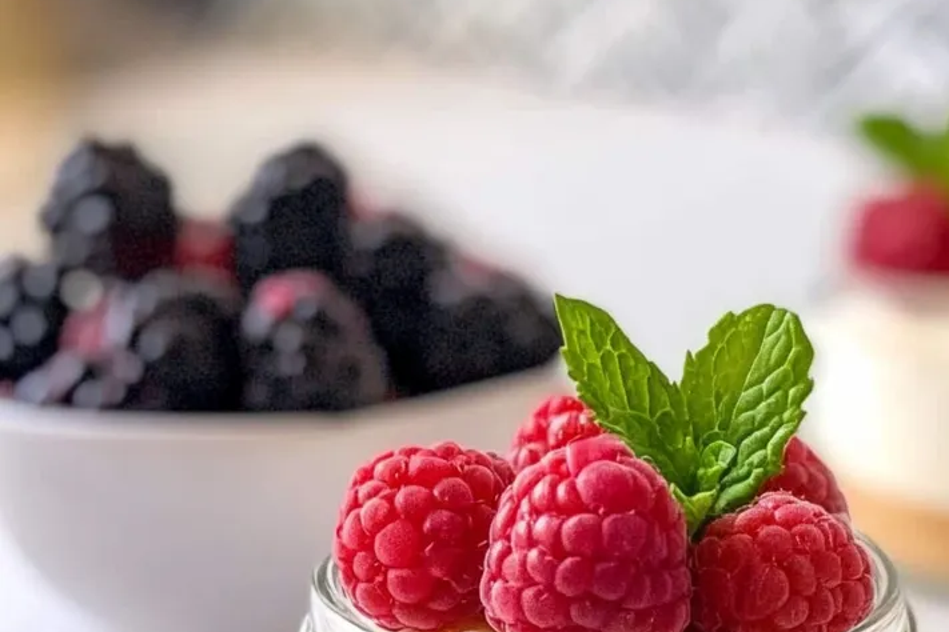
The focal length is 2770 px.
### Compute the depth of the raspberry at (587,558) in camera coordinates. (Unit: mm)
299 millimeters.

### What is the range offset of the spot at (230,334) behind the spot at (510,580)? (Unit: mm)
108 millimeters.

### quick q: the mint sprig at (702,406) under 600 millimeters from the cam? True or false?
True.

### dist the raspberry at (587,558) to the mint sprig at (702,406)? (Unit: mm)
40 millimeters.

